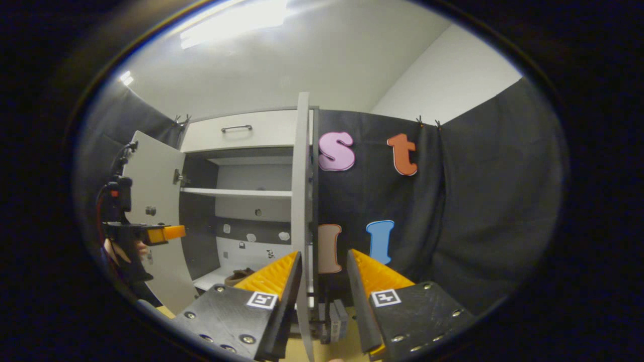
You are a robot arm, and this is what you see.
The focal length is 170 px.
Query: What distance is the point at x=363, y=73 from the camera at?
a: 1.42 meters b: 5.68 meters c: 2.84 meters d: 0.71 meters
Result: a
Query: is the point at x=203, y=107 behind the point at x=388, y=131 depth-wise
a: No b: Yes
Result: b
Query: Is distance camera to the point at x=340, y=83 smaller than 1 meter?
a: Yes b: No
Result: b
